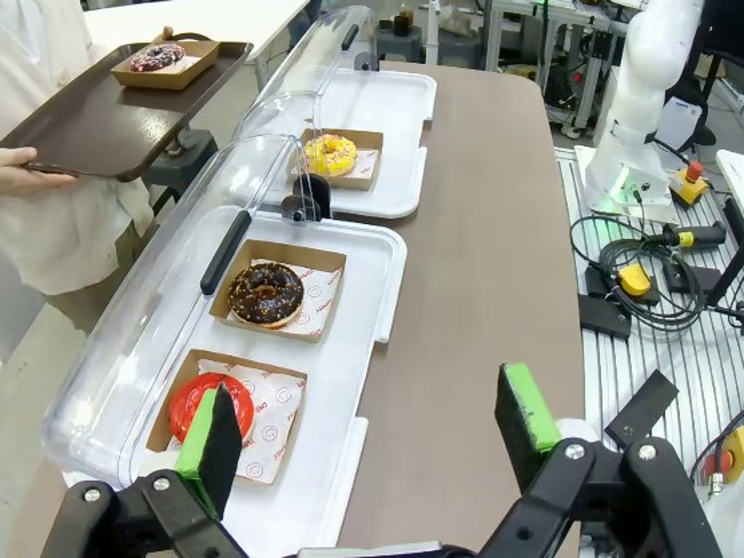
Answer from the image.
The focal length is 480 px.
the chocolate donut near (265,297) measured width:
93 mm
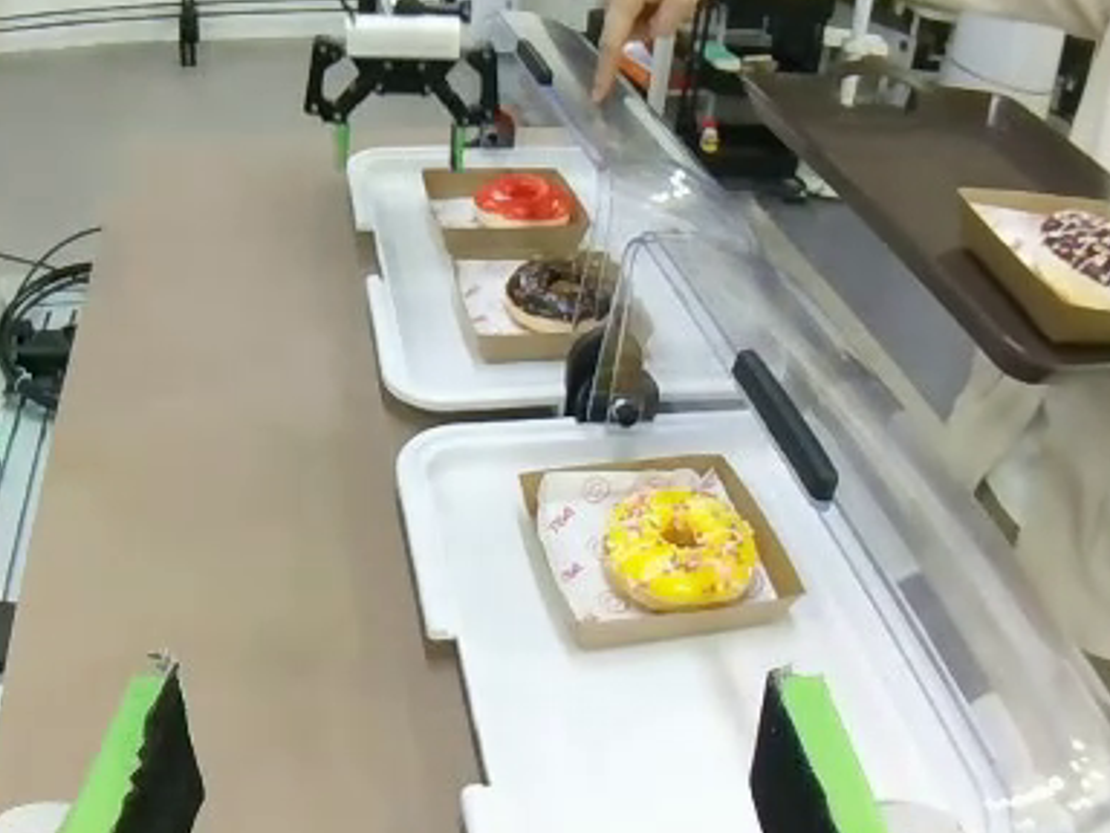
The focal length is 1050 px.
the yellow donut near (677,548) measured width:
91 mm
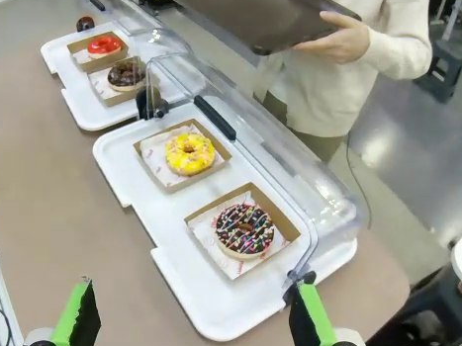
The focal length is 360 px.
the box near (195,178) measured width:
145 mm
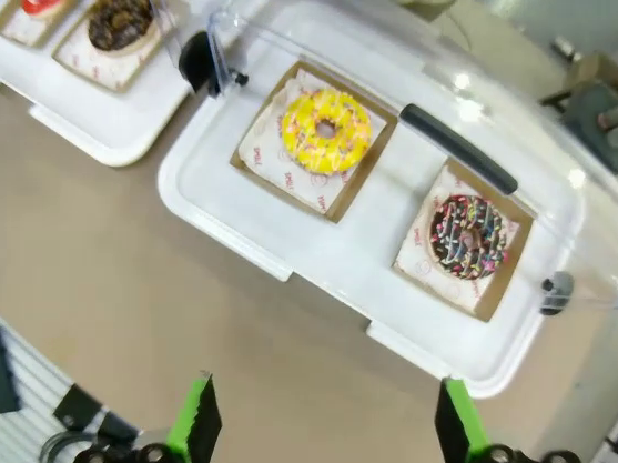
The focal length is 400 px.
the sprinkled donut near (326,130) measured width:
93 mm
